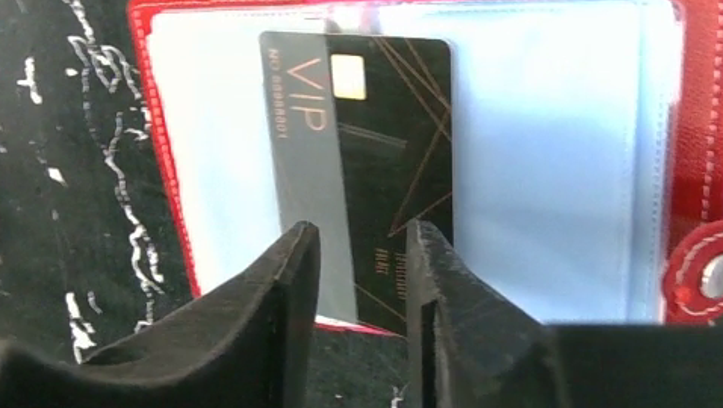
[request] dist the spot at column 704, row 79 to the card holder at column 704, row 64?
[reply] 0.3 centimetres
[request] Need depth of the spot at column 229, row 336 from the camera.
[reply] 8.2 centimetres
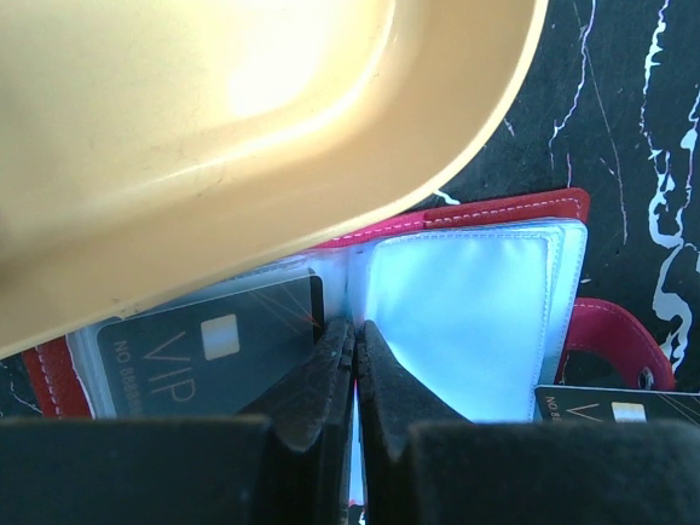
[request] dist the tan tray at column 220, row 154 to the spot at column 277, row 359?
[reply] 5.4 centimetres
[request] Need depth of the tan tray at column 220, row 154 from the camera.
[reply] 11.4 centimetres
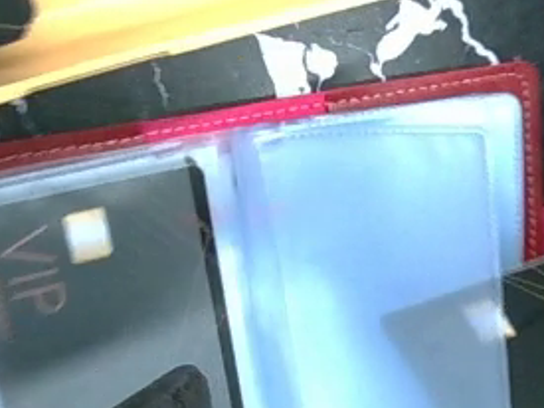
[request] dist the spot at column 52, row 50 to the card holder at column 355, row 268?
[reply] 8.5 centimetres
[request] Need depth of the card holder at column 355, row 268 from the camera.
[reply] 21.3 centimetres
